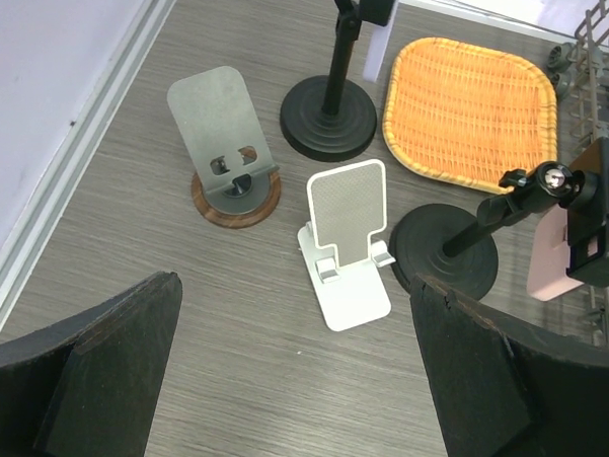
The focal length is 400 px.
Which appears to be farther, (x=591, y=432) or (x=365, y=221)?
(x=365, y=221)

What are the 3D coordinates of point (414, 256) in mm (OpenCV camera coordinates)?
(110, 28, 395)

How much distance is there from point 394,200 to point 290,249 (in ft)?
0.419

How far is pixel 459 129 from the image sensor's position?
46.7 cm

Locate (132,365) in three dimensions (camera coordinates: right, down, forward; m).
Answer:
(-0.046, 0.036, 0.105)

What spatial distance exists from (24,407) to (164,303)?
0.220ft

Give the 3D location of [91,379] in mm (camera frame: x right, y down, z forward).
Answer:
(-46, 32, 84)

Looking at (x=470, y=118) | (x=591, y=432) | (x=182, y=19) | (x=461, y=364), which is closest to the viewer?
(x=591, y=432)

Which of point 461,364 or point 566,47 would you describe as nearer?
point 461,364

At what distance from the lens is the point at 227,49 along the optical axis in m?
0.494

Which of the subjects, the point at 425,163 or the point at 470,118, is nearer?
the point at 425,163

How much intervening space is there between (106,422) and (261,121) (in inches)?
15.94

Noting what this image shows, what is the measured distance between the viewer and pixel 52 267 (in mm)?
381

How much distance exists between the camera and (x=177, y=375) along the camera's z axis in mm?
354

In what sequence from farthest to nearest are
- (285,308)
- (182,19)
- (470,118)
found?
(182,19) → (470,118) → (285,308)

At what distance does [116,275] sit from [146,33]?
0.321 m

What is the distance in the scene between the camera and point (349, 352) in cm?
37.1

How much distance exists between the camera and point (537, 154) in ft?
1.471

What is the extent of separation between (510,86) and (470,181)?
0.530 ft

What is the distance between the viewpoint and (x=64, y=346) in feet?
0.255

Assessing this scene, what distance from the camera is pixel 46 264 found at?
1.253ft

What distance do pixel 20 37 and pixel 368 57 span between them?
13.45 inches

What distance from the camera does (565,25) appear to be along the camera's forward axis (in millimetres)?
563
